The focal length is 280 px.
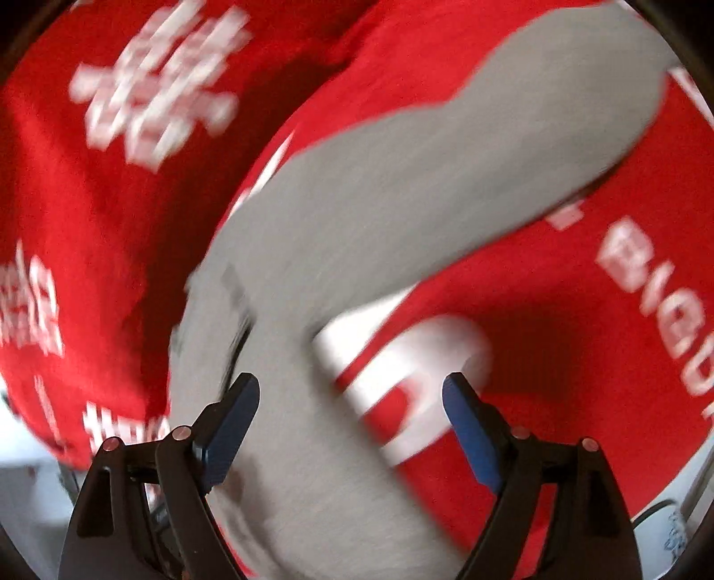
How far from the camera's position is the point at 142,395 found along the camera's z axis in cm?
43.9

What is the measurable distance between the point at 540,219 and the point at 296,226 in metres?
0.175

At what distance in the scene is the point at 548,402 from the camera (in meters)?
0.104

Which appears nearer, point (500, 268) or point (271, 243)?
point (500, 268)

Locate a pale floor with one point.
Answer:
[22,491]

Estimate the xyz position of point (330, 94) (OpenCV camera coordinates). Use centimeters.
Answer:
(-2.4, -21.0, 21.7)

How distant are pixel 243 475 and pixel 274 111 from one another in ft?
1.235

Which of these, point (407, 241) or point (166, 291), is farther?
point (166, 291)

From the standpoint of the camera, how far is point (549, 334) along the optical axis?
0.357 ft

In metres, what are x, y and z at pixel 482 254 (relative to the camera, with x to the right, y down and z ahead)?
(0.069, -0.025, 0.133)

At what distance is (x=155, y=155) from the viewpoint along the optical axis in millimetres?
202

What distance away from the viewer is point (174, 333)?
38.0cm

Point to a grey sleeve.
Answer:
(424, 179)

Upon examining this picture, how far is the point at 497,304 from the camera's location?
126 mm

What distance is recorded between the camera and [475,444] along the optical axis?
74 mm

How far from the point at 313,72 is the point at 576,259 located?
0.998ft

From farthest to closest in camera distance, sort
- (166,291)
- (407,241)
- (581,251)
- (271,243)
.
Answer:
(166,291) > (271,243) > (407,241) > (581,251)

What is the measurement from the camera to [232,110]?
213 mm

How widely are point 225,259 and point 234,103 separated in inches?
6.89
